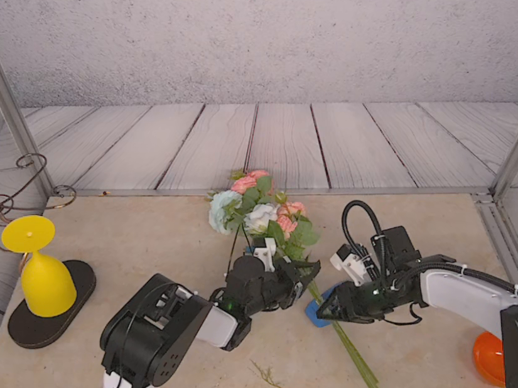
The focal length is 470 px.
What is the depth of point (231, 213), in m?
1.08
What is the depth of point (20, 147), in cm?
112.6
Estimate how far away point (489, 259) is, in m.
1.10
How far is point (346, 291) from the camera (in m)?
0.84
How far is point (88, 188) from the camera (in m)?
1.28
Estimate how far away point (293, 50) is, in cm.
98.8
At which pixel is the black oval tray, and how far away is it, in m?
(26, 329), 0.960 m
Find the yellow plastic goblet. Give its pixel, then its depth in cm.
(49, 292), 76.8 cm
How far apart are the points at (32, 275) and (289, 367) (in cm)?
50.0
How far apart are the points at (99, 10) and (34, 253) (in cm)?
49.8
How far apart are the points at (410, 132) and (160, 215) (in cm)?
64.9
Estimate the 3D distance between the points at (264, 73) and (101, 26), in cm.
34.4
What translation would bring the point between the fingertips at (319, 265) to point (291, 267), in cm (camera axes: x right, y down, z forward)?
-6.1, -0.1, -4.2
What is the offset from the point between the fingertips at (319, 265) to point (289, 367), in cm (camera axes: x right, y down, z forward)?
-6.6, 19.7, -3.8
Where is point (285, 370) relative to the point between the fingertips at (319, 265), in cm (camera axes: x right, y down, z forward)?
-7.4, 20.0, -4.4
